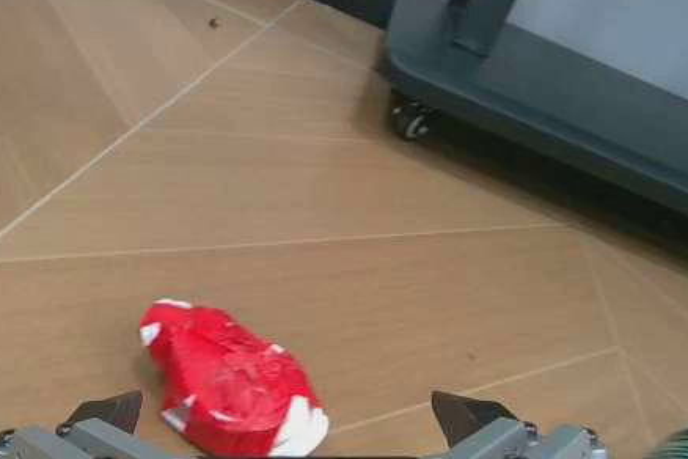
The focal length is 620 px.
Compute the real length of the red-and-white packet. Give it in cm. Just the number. 8.9
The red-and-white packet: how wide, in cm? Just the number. 5.4
